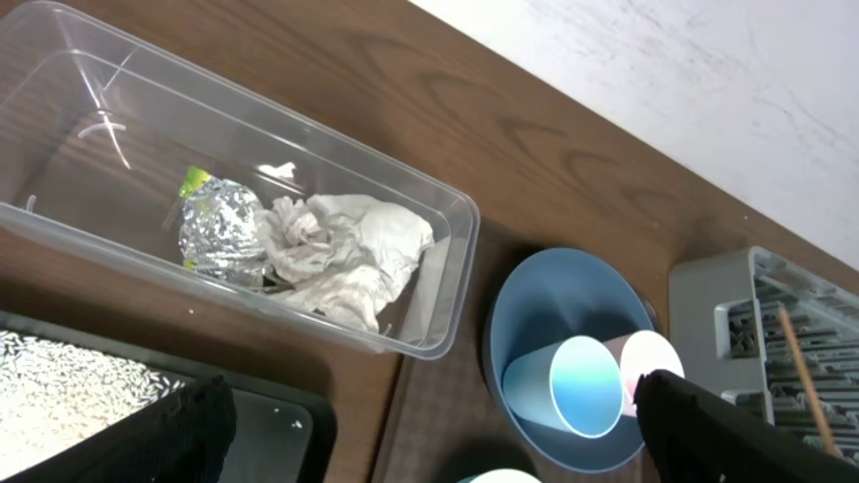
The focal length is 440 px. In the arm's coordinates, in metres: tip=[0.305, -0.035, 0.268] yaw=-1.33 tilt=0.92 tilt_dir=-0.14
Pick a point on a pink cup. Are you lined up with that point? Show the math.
Pink cup: at (642, 350)
Spot straight below the gripper: (271, 405)
Gap right in the picture ≈ 0.296 m
Gap up in the picture ≈ 0.048 m
Picture right, in the arm's axes = (cos(yaw), sin(yaw)) = (cos(-1.33), sin(-1.33)) = (0.238, -0.971)
Picture up, in the arm's axes = (-sin(yaw), cos(yaw)) = (0.971, 0.238)
Move = gap right · picture right + gap up · picture up = 0.296 · (0.238, -0.971) + 0.048 · (0.971, 0.238) = (0.117, -0.276) m
Goal = tip + move = (0.305, -0.035) + (0.117, -0.276) = (0.422, -0.311) m
Distance to move = √(0.117² + (-0.276)²) = 0.300 m
Lined up (within 0.02 m)? 0.300 ≥ 0.02, so no
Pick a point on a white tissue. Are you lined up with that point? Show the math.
White tissue: at (344, 242)
Spot straight below the gripper: (271, 405)
Gap right in the picture ≈ 0.035 m
Gap up in the picture ≈ 0.124 m
Picture right, in the arm's axes = (cos(yaw), sin(yaw)) = (cos(-1.33), sin(-1.33)) = (0.238, -0.971)
Picture up, in the arm's axes = (-sin(yaw), cos(yaw)) = (0.971, 0.238)
Move = gap right · picture right + gap up · picture up = 0.035 · (0.238, -0.971) + 0.124 · (0.971, 0.238) = (0.129, -0.004) m
Goal = tip + move = (0.305, -0.035) + (0.129, -0.004) = (0.434, -0.039) m
Distance to move = √(0.129² + (-0.004)²) = 0.129 m
Lined up (within 0.02 m)? 0.129 ≥ 0.02, so no
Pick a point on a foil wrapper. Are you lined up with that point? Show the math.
Foil wrapper: at (222, 248)
Spot straight below the gripper: (271, 405)
Gap right in the picture ≈ -0.054 m
Gap up in the picture ≈ 0.109 m
Picture right, in the arm's axes = (cos(yaw), sin(yaw)) = (cos(-1.33), sin(-1.33)) = (0.238, -0.971)
Picture up, in the arm's axes = (-sin(yaw), cos(yaw)) = (0.971, 0.238)
Move = gap right · picture right + gap up · picture up = -0.054 · (0.238, -0.971) + 0.109 · (0.971, 0.238) = (0.093, 0.078) m
Goal = tip + move = (0.305, -0.035) + (0.093, 0.078) = (0.398, 0.043) m
Distance to move = √(0.093² + 0.078²) = 0.121 m
Lined up (within 0.02 m)? 0.121 ≥ 0.02, so no
